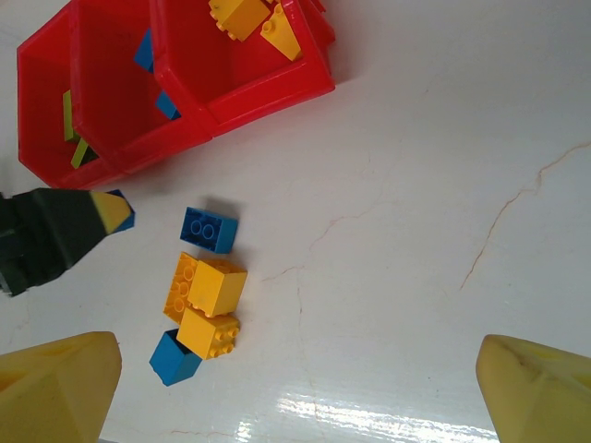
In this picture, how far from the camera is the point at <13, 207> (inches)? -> Around 9.4 inches.
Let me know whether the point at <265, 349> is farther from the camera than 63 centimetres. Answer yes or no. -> No
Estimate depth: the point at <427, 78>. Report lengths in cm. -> Somewhere near 25.7 centimetres.
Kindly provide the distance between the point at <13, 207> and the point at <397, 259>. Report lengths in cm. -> Close to 26.3 centimetres.
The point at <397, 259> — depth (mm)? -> Somewhere near 258 millimetres.
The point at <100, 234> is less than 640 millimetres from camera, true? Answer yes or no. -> Yes
